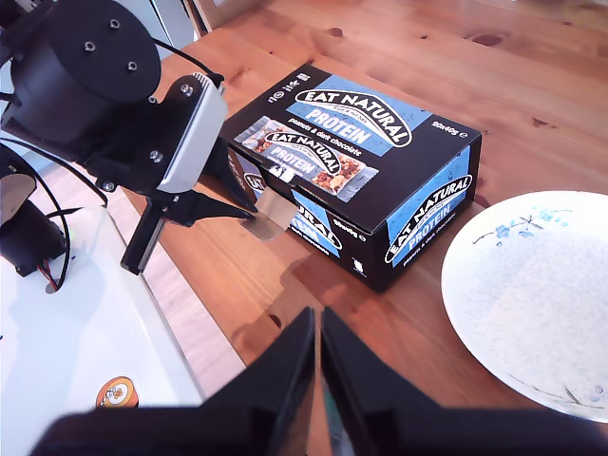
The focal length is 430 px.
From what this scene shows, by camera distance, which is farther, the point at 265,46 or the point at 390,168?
the point at 265,46

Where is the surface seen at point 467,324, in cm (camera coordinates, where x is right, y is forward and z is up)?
(12.3, 33.6, -7.3)

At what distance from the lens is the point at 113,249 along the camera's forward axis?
1.669ft

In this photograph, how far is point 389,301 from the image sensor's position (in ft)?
1.263

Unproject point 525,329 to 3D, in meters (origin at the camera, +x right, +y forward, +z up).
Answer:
(0.166, 0.332, -0.076)

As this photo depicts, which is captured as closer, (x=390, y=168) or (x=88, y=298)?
(x=390, y=168)

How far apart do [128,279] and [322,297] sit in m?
0.222

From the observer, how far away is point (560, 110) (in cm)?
48.3

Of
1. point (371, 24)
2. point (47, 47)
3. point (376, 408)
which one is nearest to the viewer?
point (376, 408)

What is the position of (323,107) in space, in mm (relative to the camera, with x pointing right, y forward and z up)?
(13, 438, 125)

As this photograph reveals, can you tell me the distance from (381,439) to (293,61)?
703 millimetres

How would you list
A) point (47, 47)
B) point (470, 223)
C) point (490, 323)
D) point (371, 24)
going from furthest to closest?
point (371, 24) > point (470, 223) > point (490, 323) > point (47, 47)

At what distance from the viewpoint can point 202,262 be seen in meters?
0.464

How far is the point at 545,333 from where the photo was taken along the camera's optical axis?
0.327 meters

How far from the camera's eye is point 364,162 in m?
0.372

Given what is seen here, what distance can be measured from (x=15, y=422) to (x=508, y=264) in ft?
1.517

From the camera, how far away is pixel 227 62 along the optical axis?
2.451 feet

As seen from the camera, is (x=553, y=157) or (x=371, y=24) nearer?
(x=553, y=157)

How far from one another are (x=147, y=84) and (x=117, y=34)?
0.028 metres

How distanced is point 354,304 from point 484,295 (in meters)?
0.110

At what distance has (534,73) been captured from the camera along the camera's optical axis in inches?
21.04

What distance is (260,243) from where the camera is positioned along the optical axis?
0.463m

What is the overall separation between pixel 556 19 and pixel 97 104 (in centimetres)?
62.5
